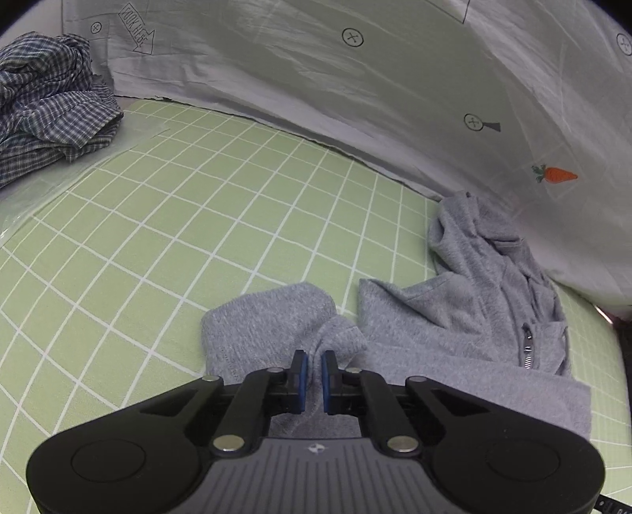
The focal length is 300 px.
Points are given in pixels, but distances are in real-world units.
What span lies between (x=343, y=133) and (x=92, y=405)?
16.48 inches

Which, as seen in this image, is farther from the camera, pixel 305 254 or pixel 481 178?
pixel 481 178

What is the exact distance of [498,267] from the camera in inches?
12.83

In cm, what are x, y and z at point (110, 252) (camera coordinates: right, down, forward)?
(-17.2, -2.9, 20.3)

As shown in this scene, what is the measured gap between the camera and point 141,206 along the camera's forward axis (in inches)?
9.36

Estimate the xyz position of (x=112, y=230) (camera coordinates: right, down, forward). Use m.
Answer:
(-0.180, -0.051, 0.214)

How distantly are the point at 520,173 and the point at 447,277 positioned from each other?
0.257 metres

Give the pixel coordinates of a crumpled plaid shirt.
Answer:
(51, 99)

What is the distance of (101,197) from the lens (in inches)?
9.02

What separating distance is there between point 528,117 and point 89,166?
532 millimetres

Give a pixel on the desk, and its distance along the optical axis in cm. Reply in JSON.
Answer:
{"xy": [198, 222], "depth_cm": 24.7}

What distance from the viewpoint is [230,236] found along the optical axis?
0.813 ft

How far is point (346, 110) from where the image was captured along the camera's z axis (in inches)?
14.17

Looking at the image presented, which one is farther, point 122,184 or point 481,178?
point 481,178

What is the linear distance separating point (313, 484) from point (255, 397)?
1.51 inches

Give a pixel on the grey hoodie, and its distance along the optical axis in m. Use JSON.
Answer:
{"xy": [454, 312], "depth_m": 0.243}

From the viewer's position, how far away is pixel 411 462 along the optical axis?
2.09 inches

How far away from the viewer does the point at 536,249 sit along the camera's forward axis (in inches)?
15.34

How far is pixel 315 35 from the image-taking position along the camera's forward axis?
28.1cm

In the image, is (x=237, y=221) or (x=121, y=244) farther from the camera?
(x=237, y=221)
